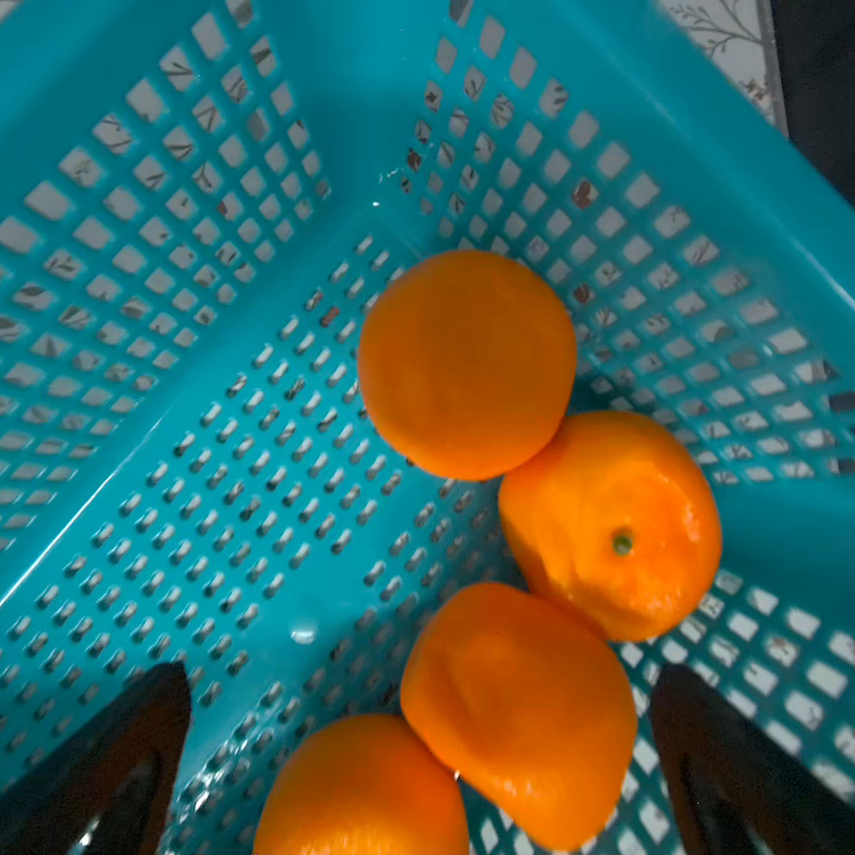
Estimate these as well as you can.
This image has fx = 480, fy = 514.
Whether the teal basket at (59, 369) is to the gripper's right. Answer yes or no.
no
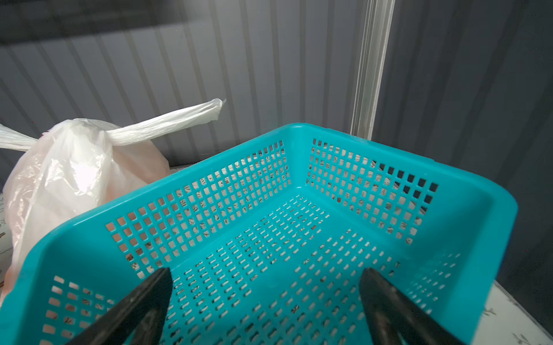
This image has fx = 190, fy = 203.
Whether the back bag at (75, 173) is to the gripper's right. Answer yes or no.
no
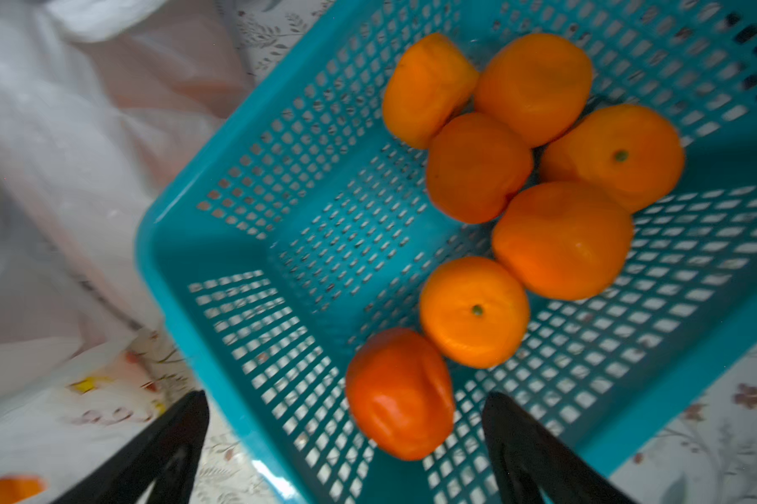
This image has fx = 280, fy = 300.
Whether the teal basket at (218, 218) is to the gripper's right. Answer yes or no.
no
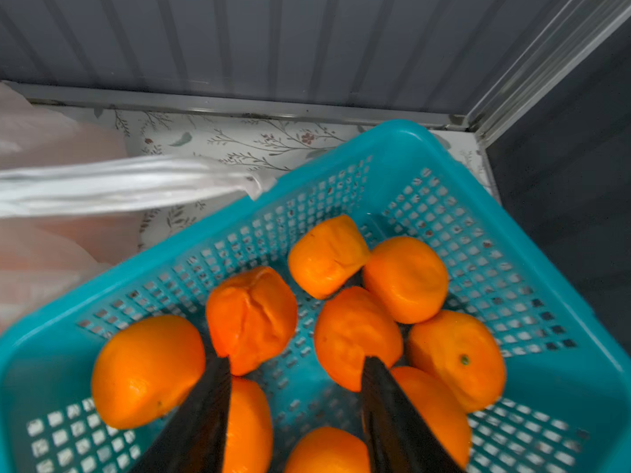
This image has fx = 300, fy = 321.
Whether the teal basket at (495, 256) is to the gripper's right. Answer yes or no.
yes
